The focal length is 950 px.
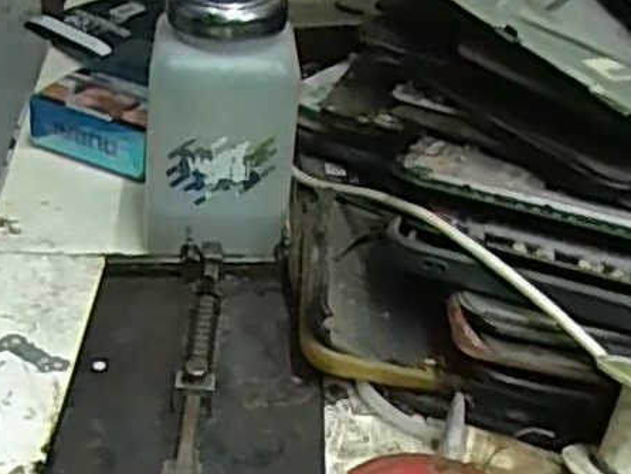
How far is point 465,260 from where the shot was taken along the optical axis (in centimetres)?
28.5

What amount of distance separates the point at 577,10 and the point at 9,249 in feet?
0.73

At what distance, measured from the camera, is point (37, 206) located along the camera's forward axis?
0.39 metres

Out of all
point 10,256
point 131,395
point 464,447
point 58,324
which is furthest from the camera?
point 10,256

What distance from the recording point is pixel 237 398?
11.54 inches

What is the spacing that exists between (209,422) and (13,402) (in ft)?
0.20

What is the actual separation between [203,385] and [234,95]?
0.334ft

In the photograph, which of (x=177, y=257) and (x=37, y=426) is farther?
(x=177, y=257)

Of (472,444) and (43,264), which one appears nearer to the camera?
(472,444)

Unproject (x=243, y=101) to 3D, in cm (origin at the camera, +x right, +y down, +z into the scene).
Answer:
(-2.5, -4.6, 32.5)

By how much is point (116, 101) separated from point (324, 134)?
0.10m

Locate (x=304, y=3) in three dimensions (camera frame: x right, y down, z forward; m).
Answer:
(-0.006, -0.114, 0.469)

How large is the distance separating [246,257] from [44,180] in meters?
0.11

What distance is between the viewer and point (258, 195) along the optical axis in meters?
0.34

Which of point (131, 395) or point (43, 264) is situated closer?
point (131, 395)

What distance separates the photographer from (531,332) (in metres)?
0.28

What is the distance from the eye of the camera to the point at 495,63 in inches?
13.41

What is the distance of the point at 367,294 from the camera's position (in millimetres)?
320

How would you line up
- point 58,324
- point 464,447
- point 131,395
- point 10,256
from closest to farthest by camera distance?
point 464,447 → point 131,395 → point 58,324 → point 10,256

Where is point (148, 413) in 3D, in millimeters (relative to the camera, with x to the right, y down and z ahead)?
(-50, 53, 282)

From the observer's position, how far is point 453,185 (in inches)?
11.54

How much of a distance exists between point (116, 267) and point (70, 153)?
0.10 m

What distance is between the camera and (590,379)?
26.7cm
